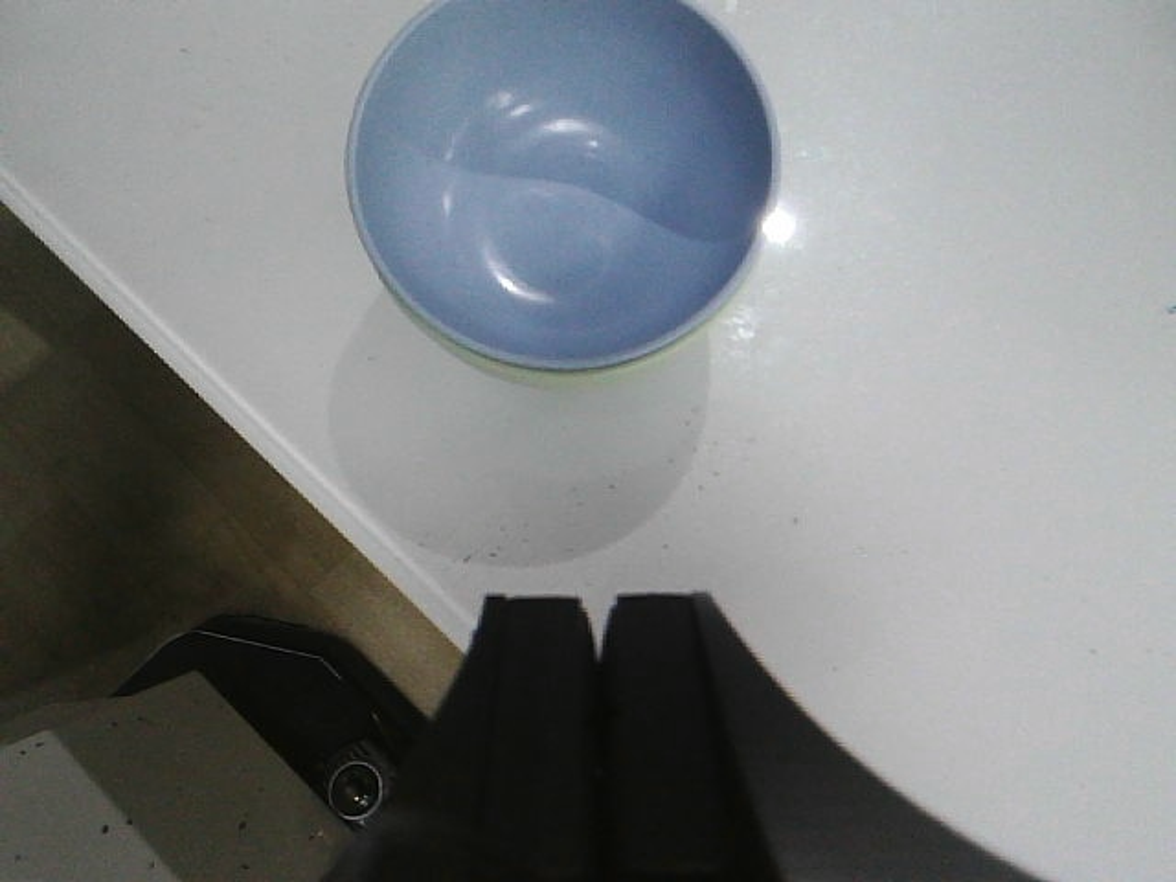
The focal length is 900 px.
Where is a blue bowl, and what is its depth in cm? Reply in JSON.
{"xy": [561, 157], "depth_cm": 34.2}
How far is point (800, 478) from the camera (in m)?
0.325
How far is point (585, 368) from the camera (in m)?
0.272
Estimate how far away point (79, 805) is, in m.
0.599
